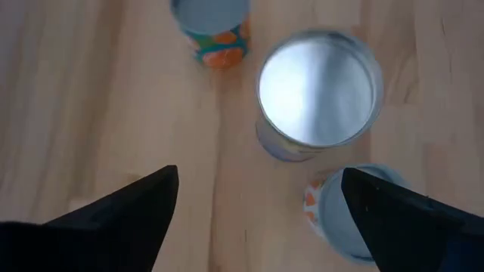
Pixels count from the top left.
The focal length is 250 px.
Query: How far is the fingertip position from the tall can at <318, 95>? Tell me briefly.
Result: Around 5.5cm to the tall can at <318, 95>.
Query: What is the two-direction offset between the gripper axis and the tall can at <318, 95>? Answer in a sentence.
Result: You'd move 2.9cm right and 3.2cm up.
